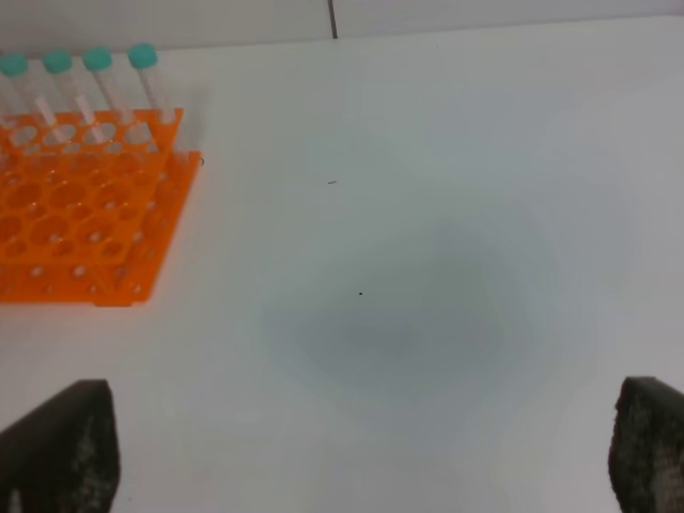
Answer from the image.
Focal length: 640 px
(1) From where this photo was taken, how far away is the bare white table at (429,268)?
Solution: roughly 19 inches
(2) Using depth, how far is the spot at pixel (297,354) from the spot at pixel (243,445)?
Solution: roughly 3 inches
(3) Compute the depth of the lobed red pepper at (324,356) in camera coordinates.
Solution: can't see any lobed red pepper
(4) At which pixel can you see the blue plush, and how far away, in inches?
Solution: blue plush not visible
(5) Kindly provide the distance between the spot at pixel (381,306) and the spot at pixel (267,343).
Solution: roughly 3 inches
